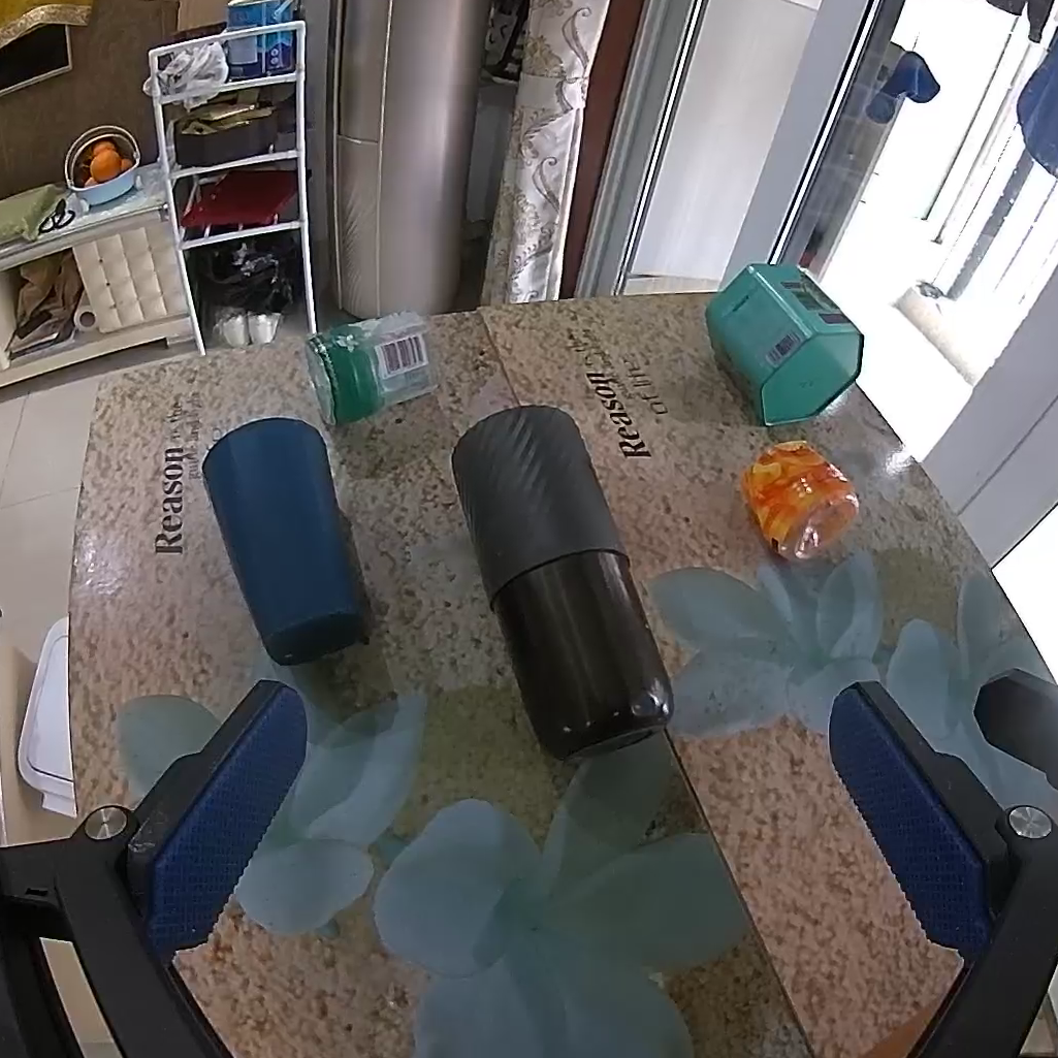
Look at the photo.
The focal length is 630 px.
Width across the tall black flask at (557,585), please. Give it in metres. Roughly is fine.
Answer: 0.07 metres
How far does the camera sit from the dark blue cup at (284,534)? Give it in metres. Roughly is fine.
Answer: 0.29 metres
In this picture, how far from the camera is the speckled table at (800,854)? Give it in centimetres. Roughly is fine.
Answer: 29 centimetres
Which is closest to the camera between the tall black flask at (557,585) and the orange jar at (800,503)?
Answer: the tall black flask
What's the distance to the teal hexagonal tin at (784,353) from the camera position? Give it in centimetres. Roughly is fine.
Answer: 43 centimetres
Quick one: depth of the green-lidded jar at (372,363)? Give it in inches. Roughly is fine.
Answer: 15 inches
